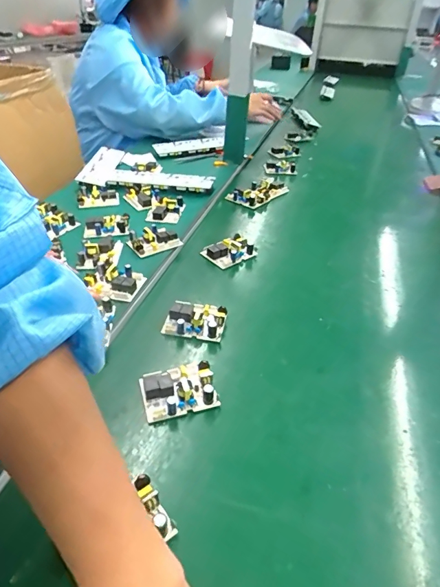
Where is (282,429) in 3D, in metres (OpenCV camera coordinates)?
(0.067, 0.146, 0.430)

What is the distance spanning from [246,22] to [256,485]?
3.282ft

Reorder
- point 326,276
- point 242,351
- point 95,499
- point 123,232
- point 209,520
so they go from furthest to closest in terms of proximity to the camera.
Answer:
point 123,232 → point 326,276 → point 242,351 → point 209,520 → point 95,499

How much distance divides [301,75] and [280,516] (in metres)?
2.615

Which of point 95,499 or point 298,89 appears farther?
point 298,89

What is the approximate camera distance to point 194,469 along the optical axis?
1.284ft

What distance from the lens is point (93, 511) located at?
0.228 meters

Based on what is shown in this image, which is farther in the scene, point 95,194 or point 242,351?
point 95,194

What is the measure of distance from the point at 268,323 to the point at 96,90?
3.694ft

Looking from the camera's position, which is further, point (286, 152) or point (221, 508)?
point (286, 152)

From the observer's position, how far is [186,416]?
1.459 ft

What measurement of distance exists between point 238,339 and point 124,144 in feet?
3.277

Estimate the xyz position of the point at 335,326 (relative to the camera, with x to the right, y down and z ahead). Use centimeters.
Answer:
(16.4, 4.8, 57.4)

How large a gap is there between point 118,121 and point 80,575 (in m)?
1.310

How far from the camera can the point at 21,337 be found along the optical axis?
0.720ft

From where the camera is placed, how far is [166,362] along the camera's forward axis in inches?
20.04

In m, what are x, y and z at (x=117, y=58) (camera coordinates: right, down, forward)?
(-0.314, -0.722, 1.239)

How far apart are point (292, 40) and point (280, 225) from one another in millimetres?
725

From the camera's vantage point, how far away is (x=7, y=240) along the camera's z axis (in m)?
0.238

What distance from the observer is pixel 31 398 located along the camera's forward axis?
0.235 m

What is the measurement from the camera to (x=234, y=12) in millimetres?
1004

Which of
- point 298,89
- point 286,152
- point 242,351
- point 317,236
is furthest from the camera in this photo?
point 298,89

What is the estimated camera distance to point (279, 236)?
814mm
